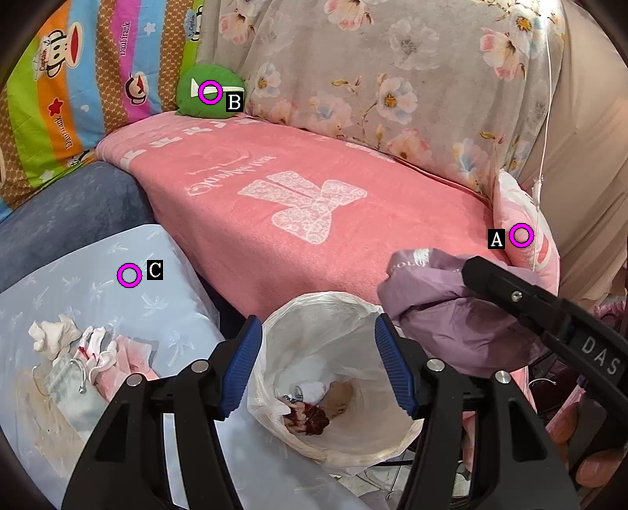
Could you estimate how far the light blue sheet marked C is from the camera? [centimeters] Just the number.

31

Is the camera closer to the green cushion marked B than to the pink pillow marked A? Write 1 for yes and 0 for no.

0

